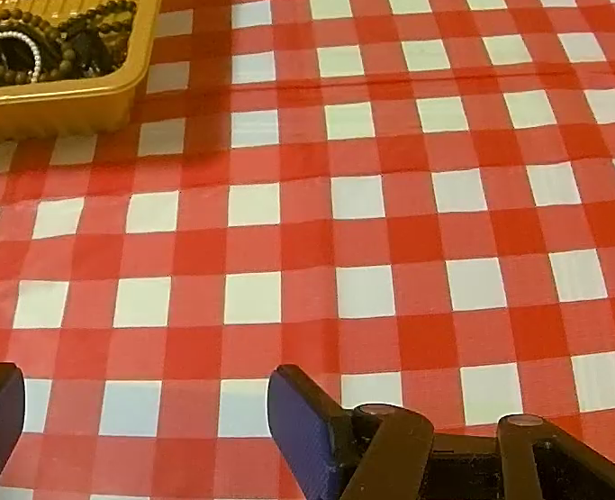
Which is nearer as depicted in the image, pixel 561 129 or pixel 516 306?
pixel 516 306

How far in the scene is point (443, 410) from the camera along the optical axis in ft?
0.940

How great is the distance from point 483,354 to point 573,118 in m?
0.158

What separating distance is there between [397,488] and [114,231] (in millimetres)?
295

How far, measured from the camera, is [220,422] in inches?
11.35

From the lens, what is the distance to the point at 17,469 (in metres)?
0.276

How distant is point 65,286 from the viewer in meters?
0.329

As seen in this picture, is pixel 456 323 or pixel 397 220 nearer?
pixel 456 323

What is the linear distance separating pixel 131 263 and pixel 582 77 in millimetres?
290

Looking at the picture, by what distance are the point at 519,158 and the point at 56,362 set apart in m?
0.263

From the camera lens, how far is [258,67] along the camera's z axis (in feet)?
1.334

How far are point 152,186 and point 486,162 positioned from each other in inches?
7.18

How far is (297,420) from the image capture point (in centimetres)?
11.1

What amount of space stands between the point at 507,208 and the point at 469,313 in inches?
2.52

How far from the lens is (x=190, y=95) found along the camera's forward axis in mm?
397

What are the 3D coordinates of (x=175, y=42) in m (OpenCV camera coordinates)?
(-0.084, -0.136, 0.424)

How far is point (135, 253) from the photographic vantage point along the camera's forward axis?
0.338 meters

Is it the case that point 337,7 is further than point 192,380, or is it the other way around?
point 337,7

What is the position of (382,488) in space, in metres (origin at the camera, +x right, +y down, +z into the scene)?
(0.010, 0.028, 0.077)

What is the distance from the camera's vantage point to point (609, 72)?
38.7 centimetres

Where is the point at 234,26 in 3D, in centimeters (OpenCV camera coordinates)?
(-4.5, -14.7, 43.0)

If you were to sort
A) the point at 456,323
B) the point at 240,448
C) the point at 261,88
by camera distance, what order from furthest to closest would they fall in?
1. the point at 261,88
2. the point at 456,323
3. the point at 240,448

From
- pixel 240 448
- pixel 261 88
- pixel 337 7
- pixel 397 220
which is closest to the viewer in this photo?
pixel 240 448
